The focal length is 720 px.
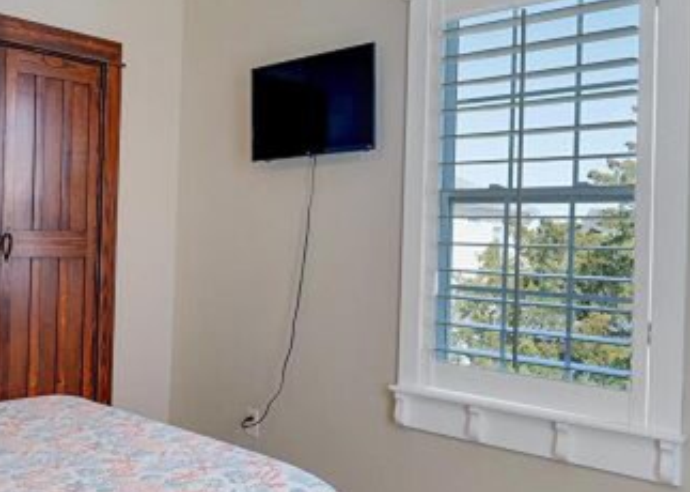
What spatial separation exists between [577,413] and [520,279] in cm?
49

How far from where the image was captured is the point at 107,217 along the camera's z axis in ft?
11.4

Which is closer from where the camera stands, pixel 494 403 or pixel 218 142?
pixel 494 403

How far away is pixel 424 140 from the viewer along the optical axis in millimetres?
2914

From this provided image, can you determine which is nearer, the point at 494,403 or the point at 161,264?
the point at 494,403

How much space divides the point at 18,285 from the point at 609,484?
2.51 m

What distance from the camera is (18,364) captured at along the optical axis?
3.16 metres

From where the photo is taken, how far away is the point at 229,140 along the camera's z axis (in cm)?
363

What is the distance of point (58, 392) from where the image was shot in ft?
10.9

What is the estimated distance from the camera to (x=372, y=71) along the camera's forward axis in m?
3.01

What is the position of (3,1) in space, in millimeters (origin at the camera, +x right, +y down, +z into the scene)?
(-1517, -1086, 3043)

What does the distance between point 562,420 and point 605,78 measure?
45.2 inches

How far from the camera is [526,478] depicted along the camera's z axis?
105 inches

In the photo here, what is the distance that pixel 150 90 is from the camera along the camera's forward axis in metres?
3.69

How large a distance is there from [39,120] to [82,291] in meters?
0.84

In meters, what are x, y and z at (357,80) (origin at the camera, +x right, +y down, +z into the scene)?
(0.04, -0.70, 3.05)

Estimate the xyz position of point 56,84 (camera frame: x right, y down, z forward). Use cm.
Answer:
(-136, -76, 326)

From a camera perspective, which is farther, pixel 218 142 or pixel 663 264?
pixel 218 142

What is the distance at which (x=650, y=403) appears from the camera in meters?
2.40

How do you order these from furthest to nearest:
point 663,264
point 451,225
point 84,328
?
point 84,328 → point 451,225 → point 663,264

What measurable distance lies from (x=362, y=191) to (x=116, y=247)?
51.7 inches

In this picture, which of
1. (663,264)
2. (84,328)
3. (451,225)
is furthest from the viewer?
(84,328)

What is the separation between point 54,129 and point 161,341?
1244mm
